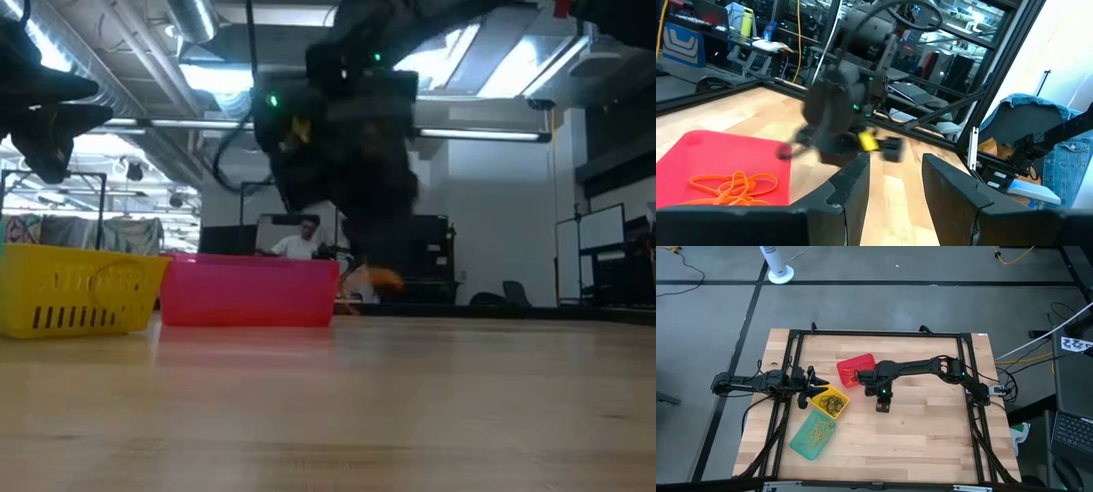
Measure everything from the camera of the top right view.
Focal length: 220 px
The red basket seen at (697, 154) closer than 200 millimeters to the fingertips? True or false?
False
